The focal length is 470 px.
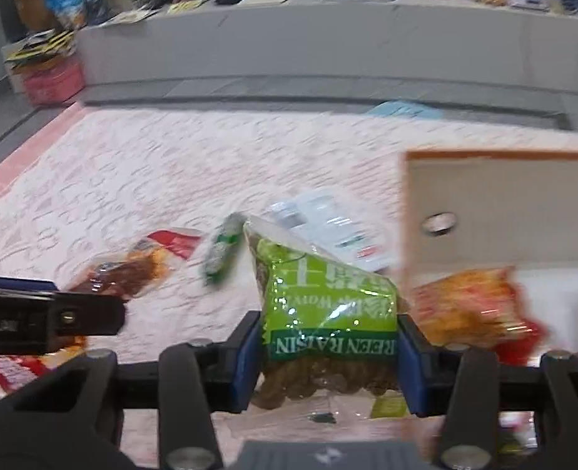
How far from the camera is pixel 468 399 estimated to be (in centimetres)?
7.2

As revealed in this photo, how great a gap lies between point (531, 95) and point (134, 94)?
1.61 m

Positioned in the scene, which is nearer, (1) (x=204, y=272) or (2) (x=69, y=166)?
(1) (x=204, y=272)

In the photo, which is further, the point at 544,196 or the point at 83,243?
the point at 83,243

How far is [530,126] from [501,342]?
1.28 m

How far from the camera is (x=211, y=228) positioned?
466 mm

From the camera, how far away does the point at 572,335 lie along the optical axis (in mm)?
304

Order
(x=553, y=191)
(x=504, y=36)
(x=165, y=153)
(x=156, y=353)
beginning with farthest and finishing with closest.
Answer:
(x=504, y=36), (x=165, y=153), (x=156, y=353), (x=553, y=191)

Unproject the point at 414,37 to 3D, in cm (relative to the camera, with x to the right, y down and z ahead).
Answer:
(43.6, -69.9, 152.7)

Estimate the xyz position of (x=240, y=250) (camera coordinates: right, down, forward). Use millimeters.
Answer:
(-44, 14, 428)

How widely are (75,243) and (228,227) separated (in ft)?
0.61

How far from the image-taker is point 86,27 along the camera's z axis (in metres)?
1.91

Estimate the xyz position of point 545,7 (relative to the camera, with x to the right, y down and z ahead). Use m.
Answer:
(0.889, -0.801, 1.337)

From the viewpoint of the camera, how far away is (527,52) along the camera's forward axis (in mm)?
1410

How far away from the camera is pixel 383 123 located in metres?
0.58

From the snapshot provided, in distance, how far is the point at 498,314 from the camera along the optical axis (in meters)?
0.28

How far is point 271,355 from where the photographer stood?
118mm

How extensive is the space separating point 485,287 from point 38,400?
28.2cm

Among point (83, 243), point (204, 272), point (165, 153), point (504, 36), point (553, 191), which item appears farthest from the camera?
point (504, 36)

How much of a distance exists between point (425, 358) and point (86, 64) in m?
2.35

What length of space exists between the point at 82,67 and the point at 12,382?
211.3 centimetres

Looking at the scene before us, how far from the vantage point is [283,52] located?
5.643 feet
